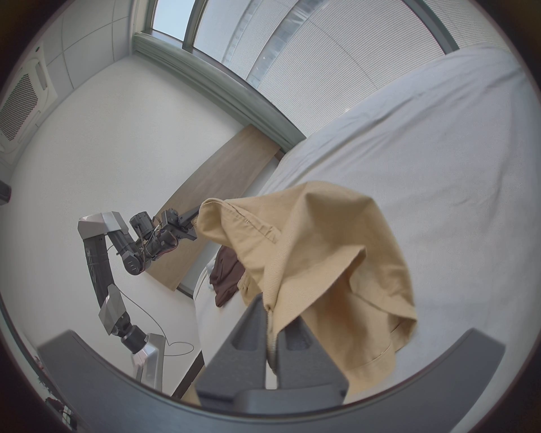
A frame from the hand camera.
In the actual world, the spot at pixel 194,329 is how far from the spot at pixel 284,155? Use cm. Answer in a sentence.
It comes to 168.8cm.
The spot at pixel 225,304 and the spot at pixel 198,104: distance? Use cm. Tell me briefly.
approx 166.5cm
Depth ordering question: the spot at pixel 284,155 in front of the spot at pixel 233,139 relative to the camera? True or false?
False.
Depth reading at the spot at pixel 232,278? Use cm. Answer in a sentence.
Its depth is about 46.0cm.
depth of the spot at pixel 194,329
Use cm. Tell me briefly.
Close to 81.5cm.
